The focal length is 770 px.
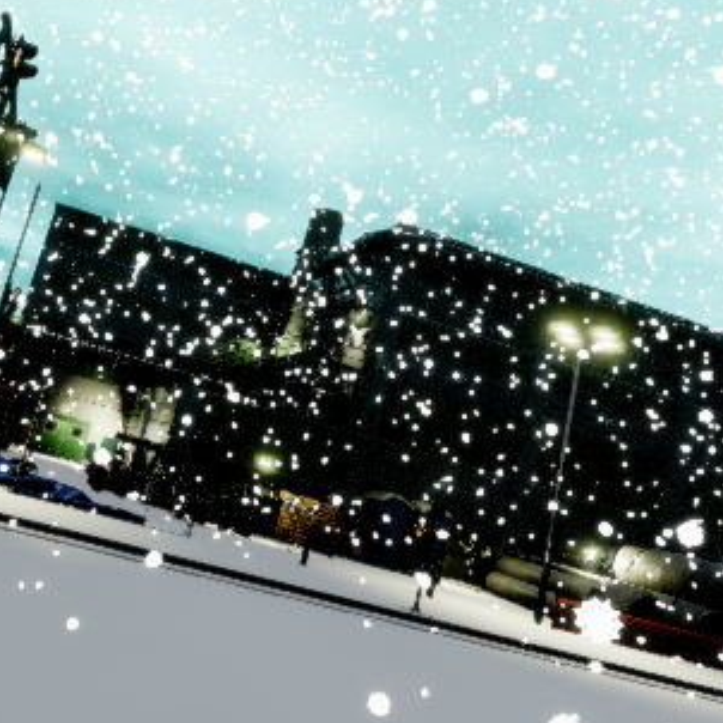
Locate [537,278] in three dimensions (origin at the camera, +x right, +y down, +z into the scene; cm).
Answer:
(761, -396, 3700)

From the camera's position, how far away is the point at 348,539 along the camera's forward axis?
34178mm

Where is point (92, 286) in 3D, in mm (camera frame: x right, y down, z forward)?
(-16976, -4735, 45490)

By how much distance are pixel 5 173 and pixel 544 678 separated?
55.5 feet

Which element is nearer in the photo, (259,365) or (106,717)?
(106,717)

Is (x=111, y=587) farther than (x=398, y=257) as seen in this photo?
No

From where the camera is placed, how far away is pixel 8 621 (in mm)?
9625

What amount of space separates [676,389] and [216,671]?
35.9 meters

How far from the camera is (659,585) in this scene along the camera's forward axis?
3626cm

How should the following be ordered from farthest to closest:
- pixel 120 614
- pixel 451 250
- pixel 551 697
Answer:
pixel 451 250, pixel 551 697, pixel 120 614

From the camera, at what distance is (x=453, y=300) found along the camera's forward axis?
37374mm

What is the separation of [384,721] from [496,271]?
27504 millimetres

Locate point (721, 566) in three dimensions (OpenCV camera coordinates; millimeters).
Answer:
(13601, 7796, 34504)

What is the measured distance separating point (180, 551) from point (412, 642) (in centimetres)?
576

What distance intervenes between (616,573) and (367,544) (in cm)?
1238

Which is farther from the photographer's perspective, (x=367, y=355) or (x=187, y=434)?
(x=367, y=355)

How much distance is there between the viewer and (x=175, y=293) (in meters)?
47.5

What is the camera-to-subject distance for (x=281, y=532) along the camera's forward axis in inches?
1249

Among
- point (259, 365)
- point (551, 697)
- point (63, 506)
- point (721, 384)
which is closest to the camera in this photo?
point (551, 697)

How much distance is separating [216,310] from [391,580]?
24.9 metres

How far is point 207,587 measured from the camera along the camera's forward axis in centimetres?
1670

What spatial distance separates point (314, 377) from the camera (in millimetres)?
41080

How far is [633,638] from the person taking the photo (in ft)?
93.0
